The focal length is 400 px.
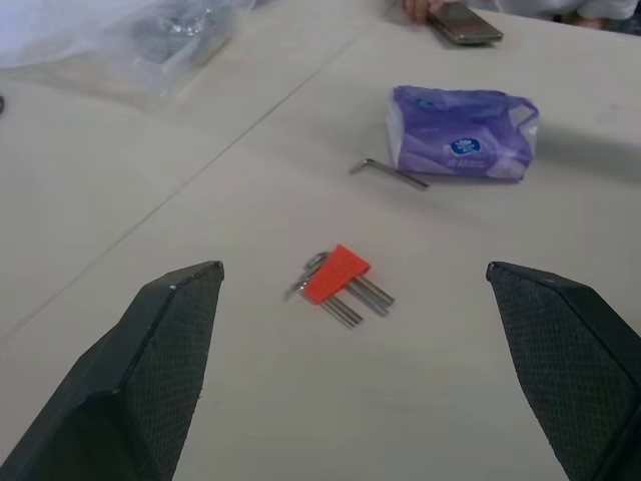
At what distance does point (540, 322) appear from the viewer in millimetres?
81

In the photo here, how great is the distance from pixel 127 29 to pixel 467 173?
453 millimetres

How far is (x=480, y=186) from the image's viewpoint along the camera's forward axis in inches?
14.27

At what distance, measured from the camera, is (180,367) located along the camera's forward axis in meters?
0.074

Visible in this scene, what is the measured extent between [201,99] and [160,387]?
450 millimetres

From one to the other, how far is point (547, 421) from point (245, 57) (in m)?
0.550

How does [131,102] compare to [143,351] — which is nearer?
[143,351]

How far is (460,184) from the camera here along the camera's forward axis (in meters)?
0.364

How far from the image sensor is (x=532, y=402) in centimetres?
8.3

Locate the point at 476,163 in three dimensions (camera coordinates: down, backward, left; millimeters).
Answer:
(-70, -348, -137)

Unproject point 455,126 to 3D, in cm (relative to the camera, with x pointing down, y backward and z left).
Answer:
(-10.3, -34.8, -11.9)

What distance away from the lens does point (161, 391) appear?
67mm

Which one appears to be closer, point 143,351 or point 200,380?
point 143,351

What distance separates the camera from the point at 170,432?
0.227 ft

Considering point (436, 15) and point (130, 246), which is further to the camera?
point (436, 15)

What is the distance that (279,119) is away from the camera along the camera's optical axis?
433 mm
